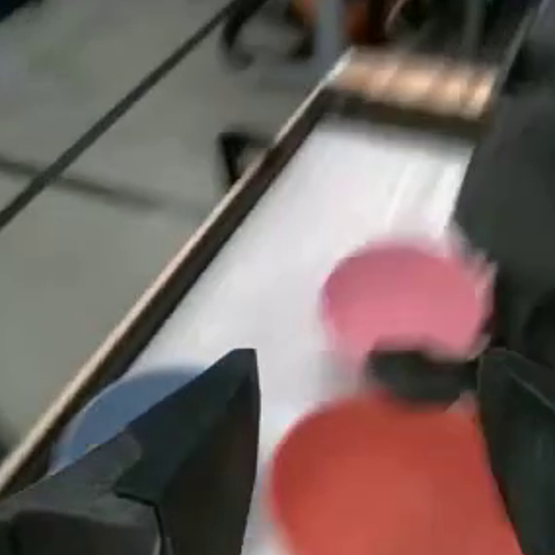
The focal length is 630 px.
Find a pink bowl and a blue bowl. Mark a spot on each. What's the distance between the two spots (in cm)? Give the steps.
Pink bowl: at (406, 300), depth ≈ 62.7 cm
Blue bowl: at (141, 390), depth ≈ 53.5 cm
Offset across the image ≈ 24.9 cm
Depth offset = 62.7 - 53.5 = 9.2 cm
Total distance = sqrt(offset across the image^2 + depth offset^2) = sqrt(24.9^2 + 9.2^2) = 26.5 cm
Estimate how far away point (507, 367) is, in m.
0.098
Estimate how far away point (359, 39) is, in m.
3.138
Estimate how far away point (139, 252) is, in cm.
223.3
